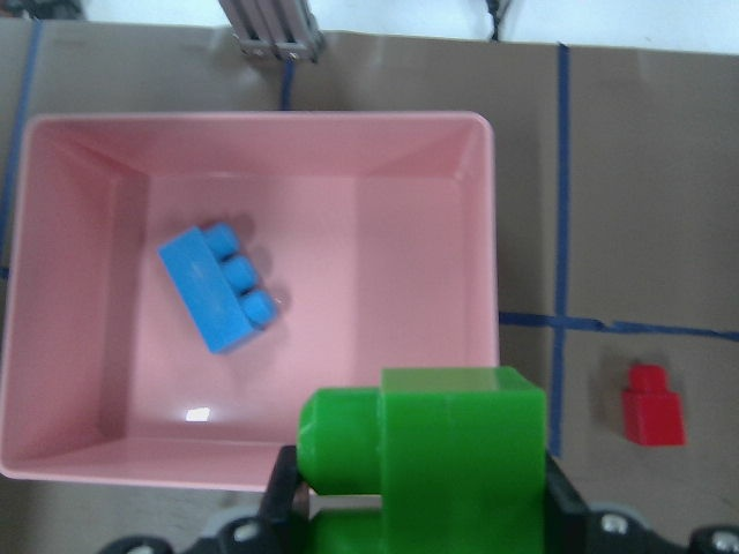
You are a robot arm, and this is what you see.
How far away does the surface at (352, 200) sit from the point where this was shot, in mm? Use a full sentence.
The surface at (352, 200) sits 455 mm from the camera.

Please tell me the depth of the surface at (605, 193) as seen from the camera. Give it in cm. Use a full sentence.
In this image, the depth of the surface at (605, 193) is roughly 44.3 cm.

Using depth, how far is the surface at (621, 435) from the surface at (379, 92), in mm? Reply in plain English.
Straight-line distance, the surface at (621, 435) to the surface at (379, 92): 345 mm.

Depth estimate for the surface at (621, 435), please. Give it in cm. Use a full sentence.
The surface at (621, 435) appears at a camera distance of 41.8 cm.

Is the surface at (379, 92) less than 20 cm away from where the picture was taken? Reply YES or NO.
NO

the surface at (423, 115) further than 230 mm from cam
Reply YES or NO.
YES

